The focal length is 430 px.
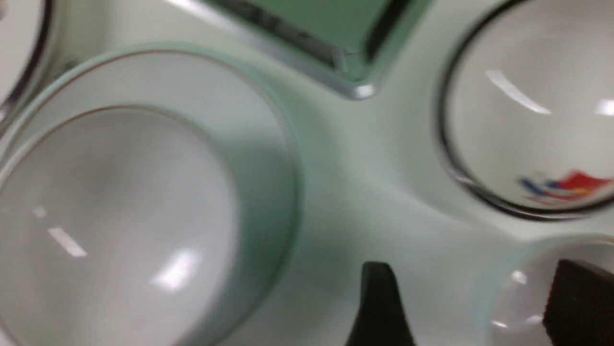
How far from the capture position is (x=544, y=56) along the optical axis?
0.247 m

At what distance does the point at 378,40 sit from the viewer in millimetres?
255

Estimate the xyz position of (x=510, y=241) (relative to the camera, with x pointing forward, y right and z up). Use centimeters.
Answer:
(24.4, 10.8, -3.4)

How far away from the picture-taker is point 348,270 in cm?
25.0

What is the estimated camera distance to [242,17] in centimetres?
26.7

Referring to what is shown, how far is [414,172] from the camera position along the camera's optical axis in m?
0.252

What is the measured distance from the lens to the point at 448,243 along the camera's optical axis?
24.7 centimetres

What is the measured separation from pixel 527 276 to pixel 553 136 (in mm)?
80

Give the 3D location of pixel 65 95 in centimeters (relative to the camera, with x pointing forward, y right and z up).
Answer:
(25.4, -14.5, 4.9)

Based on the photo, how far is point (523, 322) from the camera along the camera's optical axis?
0.240 m

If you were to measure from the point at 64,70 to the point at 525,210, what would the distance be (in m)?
0.280

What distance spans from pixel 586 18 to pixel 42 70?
0.314m

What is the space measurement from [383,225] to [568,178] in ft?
0.344

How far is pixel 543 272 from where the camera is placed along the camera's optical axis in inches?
9.49

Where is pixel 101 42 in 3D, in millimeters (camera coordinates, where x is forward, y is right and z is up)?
(278, -136, 88)

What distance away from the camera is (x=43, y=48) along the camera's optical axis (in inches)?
10.19

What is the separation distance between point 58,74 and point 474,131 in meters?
0.248

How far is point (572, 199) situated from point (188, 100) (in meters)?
0.223
